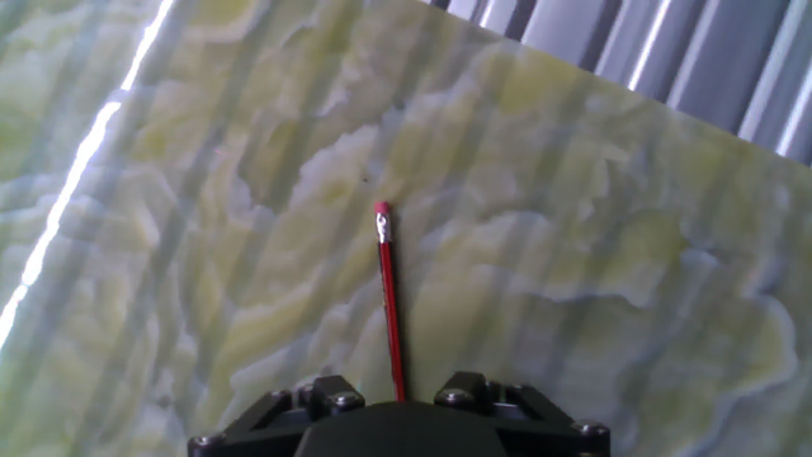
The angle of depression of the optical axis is 88°.
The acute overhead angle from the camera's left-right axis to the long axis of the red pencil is 84°.
